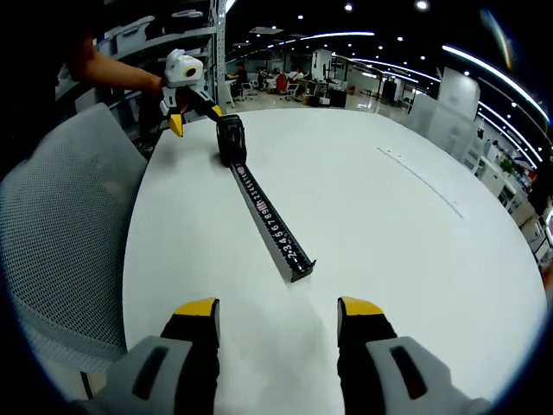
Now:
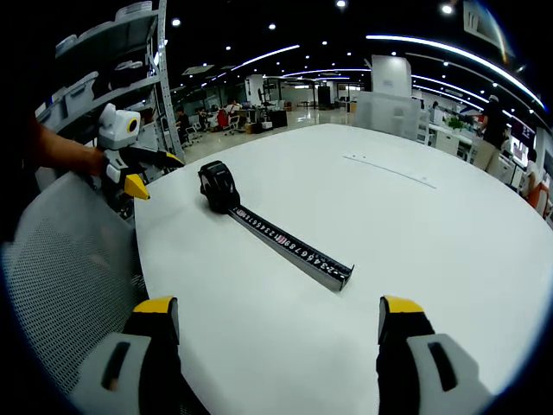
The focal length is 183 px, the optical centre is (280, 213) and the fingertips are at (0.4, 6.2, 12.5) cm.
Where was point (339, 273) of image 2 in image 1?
[298, 263]
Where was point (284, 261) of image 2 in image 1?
[254, 228]
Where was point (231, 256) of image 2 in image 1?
[210, 207]
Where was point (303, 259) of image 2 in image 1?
[270, 233]
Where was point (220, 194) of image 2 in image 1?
[227, 147]
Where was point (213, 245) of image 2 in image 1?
[202, 193]
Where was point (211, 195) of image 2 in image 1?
[220, 146]
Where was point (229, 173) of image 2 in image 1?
[242, 129]
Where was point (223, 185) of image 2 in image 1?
[230, 138]
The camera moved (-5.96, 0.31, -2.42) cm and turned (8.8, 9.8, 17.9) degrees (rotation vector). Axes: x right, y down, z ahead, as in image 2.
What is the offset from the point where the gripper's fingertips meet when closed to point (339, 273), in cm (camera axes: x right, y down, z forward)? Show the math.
In image 1: (298, 263)
Lens distortion: too large to triangulate
Depth ~ 18.8 cm
Right of the camera ~ 6.6 cm
Down from the camera ~ 6.7 cm
From the fingertips = (right, down, depth) - fingertips = (6.6, 6.7, 18.8) - (0.4, 6.2, 12.5) = (6.2, 0.5, 6.3) cm
Between the fingers? no
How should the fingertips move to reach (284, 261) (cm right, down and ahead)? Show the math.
In image 1: (254, 228)
Lens distortion: small
Corrected for the turn = (254, 228) rotated by (-8.8, -9.8, -17.9) degrees = (231, 271)
Shift in x = 231 - 284 = -53 px
Pixels from centre = 231 - 280 = -49 px
Depth = (focal length * move right - pixels from centre * move ahead) / shift = (183 * (-5.96) - (-49) * (-2.42)) / (-53) = (-1090.68 - 118.58) / (-53) = -1209.26 / (-53) = 22.8 cm
Right of the camera ~ 0.6 cm
Down from the camera ~ 6.1 cm
From the fingertips = (right, down, depth) - fingertips = (0.6, 6.1, 22.8) - (0.4, 6.2, 12.5) = (0.2, -0.1, 10.3) cm
Between the fingers? no
